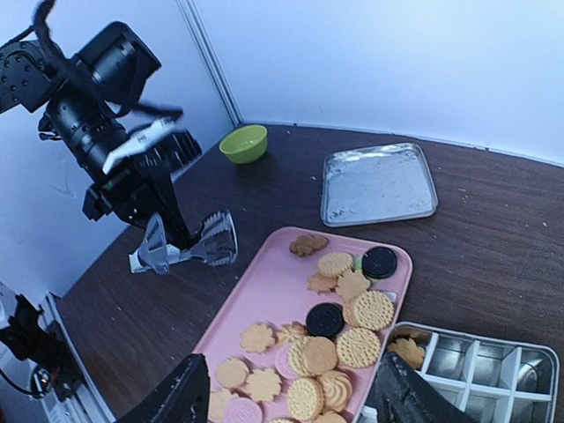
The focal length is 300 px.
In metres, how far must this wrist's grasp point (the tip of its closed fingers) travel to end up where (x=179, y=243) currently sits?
0.216

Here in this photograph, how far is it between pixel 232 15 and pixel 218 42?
10.5 centimetres

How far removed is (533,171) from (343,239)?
0.373m

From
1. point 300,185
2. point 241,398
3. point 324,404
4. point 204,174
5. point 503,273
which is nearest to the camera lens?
point 324,404

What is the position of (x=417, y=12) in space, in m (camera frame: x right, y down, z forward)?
(0.228, -0.342, 0.410)

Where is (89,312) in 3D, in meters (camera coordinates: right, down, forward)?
(-0.381, 0.200, 0.468)

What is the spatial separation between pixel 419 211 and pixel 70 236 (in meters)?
0.730

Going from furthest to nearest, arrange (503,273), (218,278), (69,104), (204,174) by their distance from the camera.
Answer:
(204,174) > (218,278) > (503,273) > (69,104)

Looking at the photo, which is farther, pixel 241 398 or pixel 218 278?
pixel 218 278

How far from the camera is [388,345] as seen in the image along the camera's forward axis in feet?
0.907

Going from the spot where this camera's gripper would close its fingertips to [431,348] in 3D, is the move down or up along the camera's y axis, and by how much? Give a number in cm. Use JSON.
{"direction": "down", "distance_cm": 7.6}

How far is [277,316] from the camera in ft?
1.205

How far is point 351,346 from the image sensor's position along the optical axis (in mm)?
293

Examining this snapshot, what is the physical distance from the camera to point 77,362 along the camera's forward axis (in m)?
0.386

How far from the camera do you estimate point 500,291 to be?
29.3cm

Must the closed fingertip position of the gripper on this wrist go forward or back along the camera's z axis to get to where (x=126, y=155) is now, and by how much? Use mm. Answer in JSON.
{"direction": "forward", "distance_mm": 141}

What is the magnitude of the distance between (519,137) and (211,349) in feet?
2.085

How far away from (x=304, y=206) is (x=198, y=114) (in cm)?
48.1

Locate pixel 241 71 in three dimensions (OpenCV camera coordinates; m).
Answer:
(-0.125, -0.375, 0.754)

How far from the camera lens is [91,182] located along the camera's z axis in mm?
599

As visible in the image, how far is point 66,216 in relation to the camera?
56.2cm

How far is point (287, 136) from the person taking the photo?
0.711 metres

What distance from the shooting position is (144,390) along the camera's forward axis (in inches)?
13.01

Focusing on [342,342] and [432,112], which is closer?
[342,342]

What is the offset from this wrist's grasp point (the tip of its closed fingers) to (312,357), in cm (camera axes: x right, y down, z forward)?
(2.6, 10.4, 20.1)

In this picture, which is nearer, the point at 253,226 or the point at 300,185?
the point at 253,226

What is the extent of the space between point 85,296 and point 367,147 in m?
0.662
